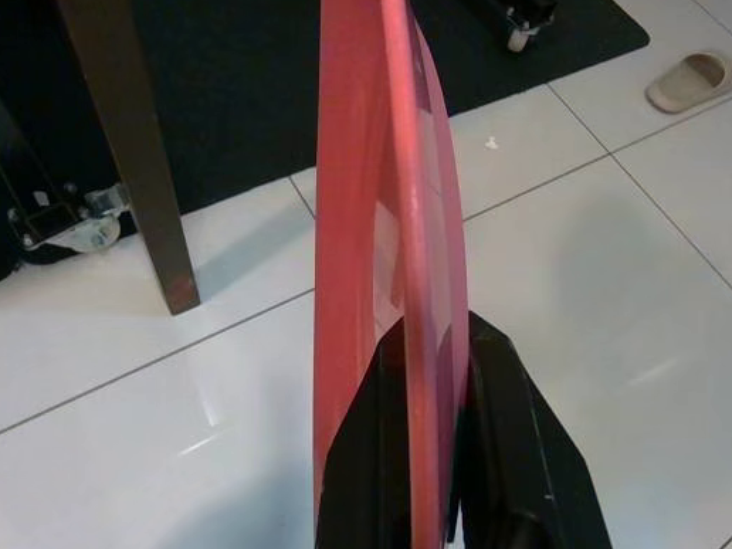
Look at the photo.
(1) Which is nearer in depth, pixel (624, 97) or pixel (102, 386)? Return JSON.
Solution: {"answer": "pixel (102, 386)"}
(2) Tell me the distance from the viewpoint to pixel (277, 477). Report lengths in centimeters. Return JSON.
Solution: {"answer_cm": 68.5}
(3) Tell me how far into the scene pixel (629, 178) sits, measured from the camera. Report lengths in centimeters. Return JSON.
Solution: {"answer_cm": 98.5}
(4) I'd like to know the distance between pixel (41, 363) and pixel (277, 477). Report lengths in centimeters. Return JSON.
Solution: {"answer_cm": 32.2}
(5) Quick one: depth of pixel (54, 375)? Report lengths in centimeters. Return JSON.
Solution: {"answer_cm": 69.6}
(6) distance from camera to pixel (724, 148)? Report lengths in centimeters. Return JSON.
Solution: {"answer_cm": 105.8}
